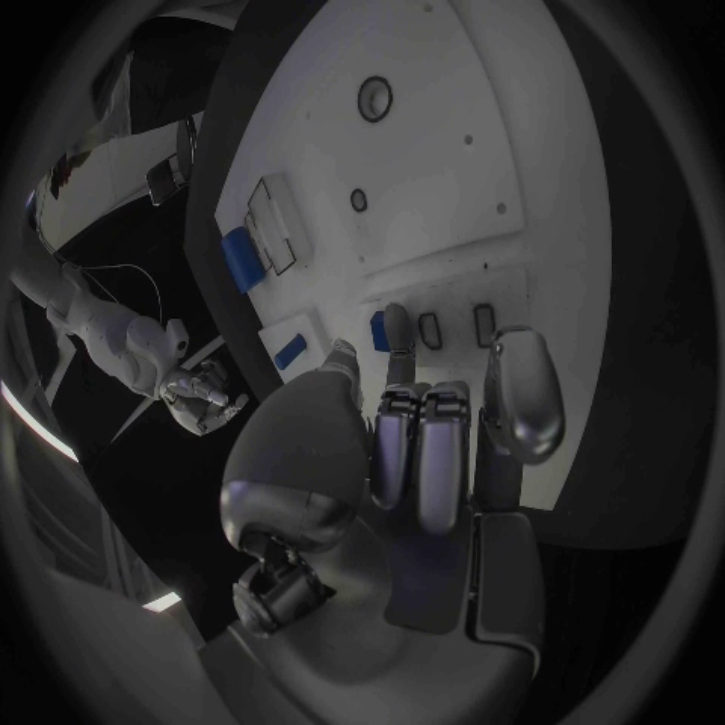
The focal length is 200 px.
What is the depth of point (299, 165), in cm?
12.7
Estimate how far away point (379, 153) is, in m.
0.091
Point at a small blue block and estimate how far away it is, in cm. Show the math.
Position in the image: (295, 346)
Edge pixels: (276, 365), (303, 339)
Apparent span = √((303 - 276)² + (365 - 339)²) = 37 px
Physical span ≈ 3.8 cm
Distance from the camera = focal length × physical span / apparent span = 200 × 3.8 / 37 = 20.5 cm
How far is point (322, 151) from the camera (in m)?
0.107
